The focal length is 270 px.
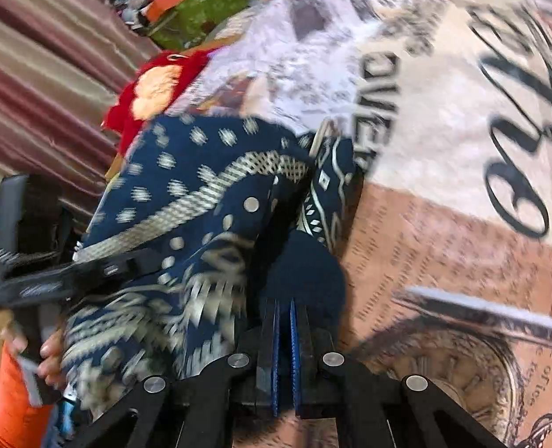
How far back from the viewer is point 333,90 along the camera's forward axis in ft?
0.820

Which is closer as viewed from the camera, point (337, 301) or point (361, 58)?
point (337, 301)

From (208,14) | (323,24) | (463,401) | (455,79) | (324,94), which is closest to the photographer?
(463,401)

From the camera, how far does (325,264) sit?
5.80 inches

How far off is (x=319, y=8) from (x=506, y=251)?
17.67 inches

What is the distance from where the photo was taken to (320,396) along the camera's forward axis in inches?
2.45

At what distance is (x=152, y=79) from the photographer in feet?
1.598

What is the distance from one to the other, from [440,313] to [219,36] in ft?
3.271

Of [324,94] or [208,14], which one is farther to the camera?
[208,14]

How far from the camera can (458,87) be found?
0.155m

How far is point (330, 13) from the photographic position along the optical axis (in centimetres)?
33.1

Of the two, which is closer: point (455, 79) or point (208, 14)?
point (455, 79)

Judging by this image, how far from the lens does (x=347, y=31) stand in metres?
0.251

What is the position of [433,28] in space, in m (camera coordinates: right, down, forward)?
(0.138, -0.177, 0.162)

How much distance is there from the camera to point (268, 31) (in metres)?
0.392

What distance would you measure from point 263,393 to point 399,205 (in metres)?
0.136

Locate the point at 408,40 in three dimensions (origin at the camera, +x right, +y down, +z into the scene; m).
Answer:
(0.117, -0.168, 0.181)

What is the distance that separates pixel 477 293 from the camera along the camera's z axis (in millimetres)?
105

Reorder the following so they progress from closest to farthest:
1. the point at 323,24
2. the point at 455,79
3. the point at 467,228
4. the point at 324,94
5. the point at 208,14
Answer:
the point at 467,228 < the point at 455,79 < the point at 324,94 < the point at 323,24 < the point at 208,14

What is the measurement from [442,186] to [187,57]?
0.576 meters

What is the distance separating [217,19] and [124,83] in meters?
0.712

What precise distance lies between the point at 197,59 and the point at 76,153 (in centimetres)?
126.5

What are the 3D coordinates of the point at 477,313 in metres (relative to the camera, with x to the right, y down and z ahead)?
(0.099, 0.043, 0.101)
